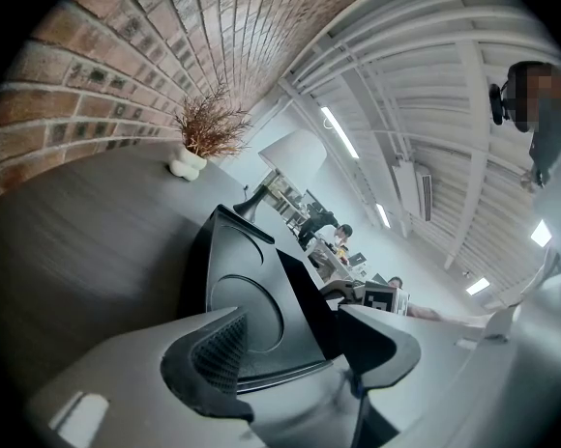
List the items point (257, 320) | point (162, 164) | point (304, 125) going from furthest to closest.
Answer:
point (304, 125) → point (162, 164) → point (257, 320)

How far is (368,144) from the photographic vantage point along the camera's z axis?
97.47 inches

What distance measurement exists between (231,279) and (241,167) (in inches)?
143.57

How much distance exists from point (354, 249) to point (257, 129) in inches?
166.15

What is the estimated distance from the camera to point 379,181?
3.076m

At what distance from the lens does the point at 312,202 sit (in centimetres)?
392.6

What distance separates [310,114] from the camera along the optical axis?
2.668 meters

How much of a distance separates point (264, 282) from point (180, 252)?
149 mm

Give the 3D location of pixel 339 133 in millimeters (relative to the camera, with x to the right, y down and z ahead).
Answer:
(1052, -1660, 2306)

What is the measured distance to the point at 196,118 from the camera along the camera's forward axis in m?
0.304

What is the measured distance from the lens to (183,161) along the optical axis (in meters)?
0.355

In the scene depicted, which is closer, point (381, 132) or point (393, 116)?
point (393, 116)

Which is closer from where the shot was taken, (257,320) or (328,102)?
(257,320)

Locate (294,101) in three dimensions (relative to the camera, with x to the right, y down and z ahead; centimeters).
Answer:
(25.3, -256.7, 256.2)

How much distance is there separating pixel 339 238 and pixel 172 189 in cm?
220.6

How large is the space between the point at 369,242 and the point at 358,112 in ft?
11.517

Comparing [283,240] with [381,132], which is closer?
[283,240]

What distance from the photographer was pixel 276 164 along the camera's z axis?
414 mm

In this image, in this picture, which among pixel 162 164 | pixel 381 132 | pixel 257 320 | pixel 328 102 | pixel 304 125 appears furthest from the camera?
pixel 304 125

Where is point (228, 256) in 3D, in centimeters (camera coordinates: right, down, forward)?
(-5.9, 3.7, 16.0)

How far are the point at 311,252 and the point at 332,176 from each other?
2634 mm

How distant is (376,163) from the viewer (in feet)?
8.875

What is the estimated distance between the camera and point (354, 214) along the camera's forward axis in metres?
4.205
